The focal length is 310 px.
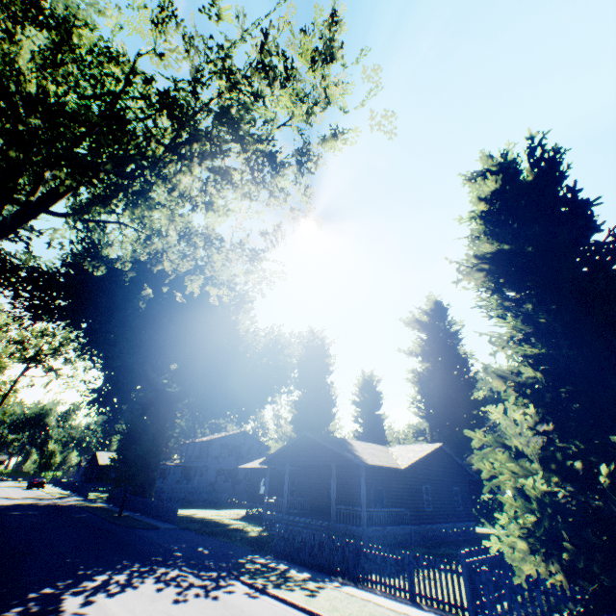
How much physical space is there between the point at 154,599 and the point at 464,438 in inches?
1184

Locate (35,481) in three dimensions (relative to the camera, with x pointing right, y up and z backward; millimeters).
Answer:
(-45930, -29243, -51844)

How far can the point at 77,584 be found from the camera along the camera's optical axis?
9836 mm

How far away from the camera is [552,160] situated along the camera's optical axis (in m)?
11.1

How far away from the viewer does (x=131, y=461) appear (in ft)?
81.7

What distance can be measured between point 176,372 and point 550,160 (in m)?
42.9

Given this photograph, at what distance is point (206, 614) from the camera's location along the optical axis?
325 inches

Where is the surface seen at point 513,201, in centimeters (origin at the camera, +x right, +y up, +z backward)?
(712, 369, -1067)

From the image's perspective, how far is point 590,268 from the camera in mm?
8297

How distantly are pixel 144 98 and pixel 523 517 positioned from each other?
12.5m

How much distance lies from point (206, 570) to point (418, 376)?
28262mm

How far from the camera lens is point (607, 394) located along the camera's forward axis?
7.21 meters

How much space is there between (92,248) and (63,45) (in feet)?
93.0

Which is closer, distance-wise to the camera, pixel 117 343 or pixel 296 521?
pixel 296 521

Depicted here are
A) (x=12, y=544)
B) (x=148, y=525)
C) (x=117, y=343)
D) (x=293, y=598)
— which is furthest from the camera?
(x=117, y=343)

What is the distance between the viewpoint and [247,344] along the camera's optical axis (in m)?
36.4

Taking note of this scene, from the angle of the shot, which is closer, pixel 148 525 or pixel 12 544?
pixel 12 544

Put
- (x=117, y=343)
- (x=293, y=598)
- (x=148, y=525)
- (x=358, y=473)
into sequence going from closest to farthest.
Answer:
(x=293, y=598)
(x=148, y=525)
(x=358, y=473)
(x=117, y=343)

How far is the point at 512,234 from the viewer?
1026cm

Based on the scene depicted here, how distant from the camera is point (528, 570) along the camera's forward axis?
7.67m

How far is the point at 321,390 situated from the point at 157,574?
995 inches

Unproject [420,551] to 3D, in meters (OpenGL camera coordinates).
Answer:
(6.76, -14.66, -18.58)

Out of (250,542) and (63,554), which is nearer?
(63,554)
